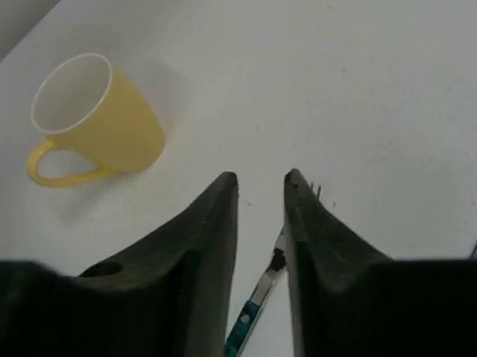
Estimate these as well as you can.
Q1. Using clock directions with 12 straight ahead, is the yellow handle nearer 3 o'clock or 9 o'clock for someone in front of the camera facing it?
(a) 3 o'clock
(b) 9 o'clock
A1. a

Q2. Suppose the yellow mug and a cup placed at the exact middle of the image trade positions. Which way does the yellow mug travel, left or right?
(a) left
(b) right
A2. b

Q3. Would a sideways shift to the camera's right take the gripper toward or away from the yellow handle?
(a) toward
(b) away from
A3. b

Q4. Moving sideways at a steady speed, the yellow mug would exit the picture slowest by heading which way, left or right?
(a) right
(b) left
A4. a

